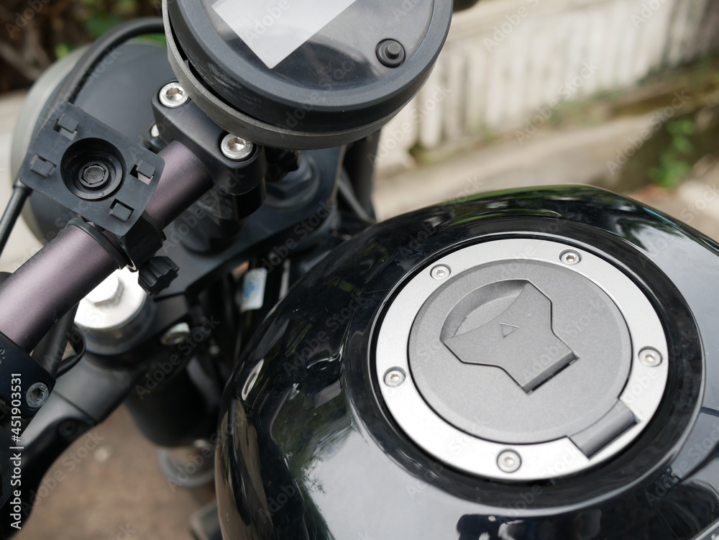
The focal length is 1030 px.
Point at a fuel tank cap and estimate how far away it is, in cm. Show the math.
Position in the image: (522, 359)
Opposite edges: (375, 357), (666, 364)
Apparent size = √((666 − 375)² + (364 − 357)²) = 291 px
Physical size ≈ 11.5 cm
Depth = focal length × physical size / apparent size = 1030 × 11.5 / 291 = 40.7 cm
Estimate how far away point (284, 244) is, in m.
0.54
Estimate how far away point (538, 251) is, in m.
0.44
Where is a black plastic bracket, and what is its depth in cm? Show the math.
Position in the image: (91, 170)
Opposite edges: (35, 137), (147, 202)
Apparent size = √((147 − 35)² + (202 − 137)²) = 129 px
Physical size ≈ 5.1 cm
Depth = focal length × physical size / apparent size = 1030 × 5.1 / 129 = 40.7 cm
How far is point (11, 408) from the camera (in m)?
0.40
